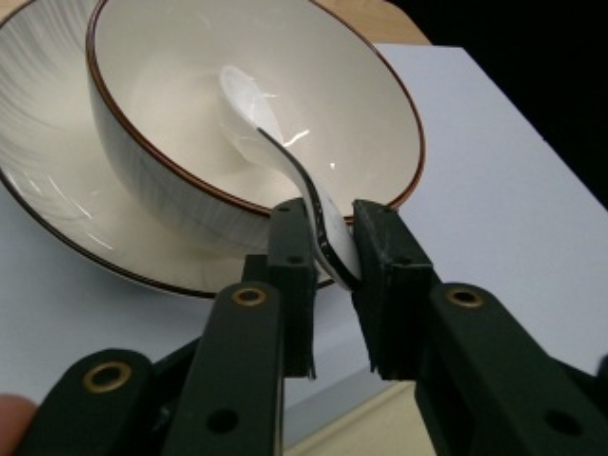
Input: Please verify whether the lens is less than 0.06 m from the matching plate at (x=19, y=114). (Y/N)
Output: N
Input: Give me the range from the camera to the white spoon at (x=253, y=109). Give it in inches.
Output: 6 in
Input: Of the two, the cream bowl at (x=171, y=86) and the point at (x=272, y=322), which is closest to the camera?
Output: the point at (x=272, y=322)
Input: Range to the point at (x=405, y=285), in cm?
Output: 8 cm
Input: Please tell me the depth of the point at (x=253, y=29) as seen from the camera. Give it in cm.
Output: 17 cm
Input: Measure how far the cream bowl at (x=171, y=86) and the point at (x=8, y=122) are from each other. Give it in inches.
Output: 2 in
